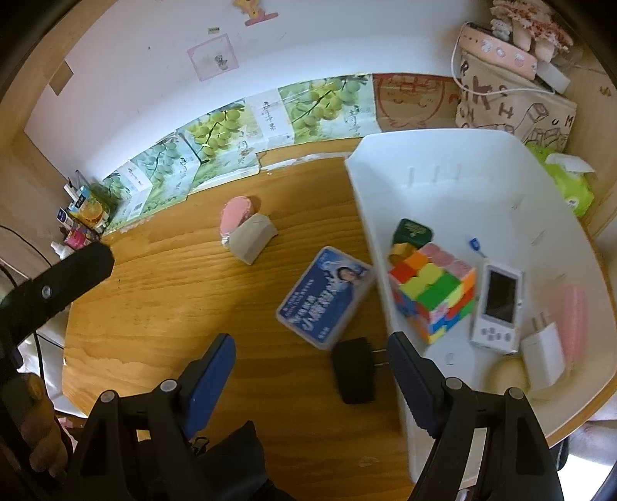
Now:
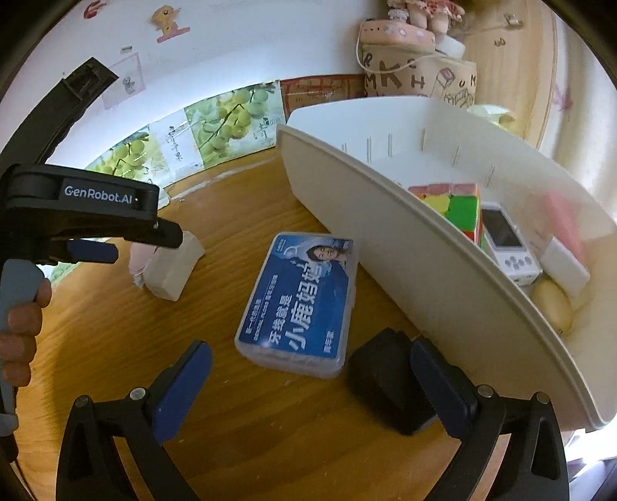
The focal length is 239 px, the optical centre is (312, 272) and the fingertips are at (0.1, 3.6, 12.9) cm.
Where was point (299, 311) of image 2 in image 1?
[315, 309]
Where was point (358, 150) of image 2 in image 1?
[426, 175]
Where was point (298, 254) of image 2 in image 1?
[330, 269]
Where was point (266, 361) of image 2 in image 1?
[289, 327]
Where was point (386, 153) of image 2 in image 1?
[453, 179]
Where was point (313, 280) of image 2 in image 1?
[332, 292]
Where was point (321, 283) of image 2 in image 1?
[336, 295]
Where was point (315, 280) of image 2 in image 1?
[333, 292]
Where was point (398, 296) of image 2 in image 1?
[384, 319]
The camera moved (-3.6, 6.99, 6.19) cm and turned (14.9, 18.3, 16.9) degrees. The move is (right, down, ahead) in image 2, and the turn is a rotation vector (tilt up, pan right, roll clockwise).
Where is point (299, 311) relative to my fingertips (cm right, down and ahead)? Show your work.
In image 1: (315, 309)
Lens distortion: small
Corrected for the turn = (315, 309) rotated by (-14.9, -18.3, -16.9) degrees = (256, 389)
Shift in y = 389 - 311 = 78 px
Pixels from centre = 389 - 272 = 117 px
Depth = (focal length * move down - pixels from centre * move ahead) / shift = (239 * 6.99 - 117 * 6.19) / 78 = (1670.61 - 724.23) / 78 = 946.38 / 78 = 12.1 cm
Right of the camera = (x - centre x) * depth / focal length = (299 - 312) * 12.1 / 239 = -0.7 cm
Down from the camera = (y - centre y) * depth / focal length = (311 - 272) * 12.1 / 239 = 2.0 cm
From the fingertips = (right, down, depth) - fingertips = (-0.7, 2.0, 12.1) - (0.1, 3.6, 12.9) = (-0.8, -1.6, -0.8) cm
Between the fingers? maybe
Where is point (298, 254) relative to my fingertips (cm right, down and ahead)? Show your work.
In image 1: (330, 269)
Lens distortion: small
Corrected for the turn = (330, 269) rotated by (-14.9, -18.3, -16.9) degrees = (260, 339)
Shift in y = 339 - 254 = 85 px
Pixels from centre = 339 - 272 = 67 px
Depth = (focal length * move down - pixels from centre * move ahead) / shift = (239 * 6.99 - 67 * 6.19) / 85 = (1670.61 - 414.73) / 85 = 1255.88 / 85 = 14.8 cm
Right of the camera = (x - centre x) * depth / focal length = (298 - 312) * 14.8 / 239 = -0.9 cm
Down from the camera = (y - centre y) * depth / focal length = (254 - 272) * 14.8 / 239 = -1.1 cm
From the fingertips = (right, down, depth) - fingertips = (-0.9, -1.1, 14.8) - (0.1, 3.6, 12.9) = (-1.0, -4.7, 1.9) cm
Between the fingers? no
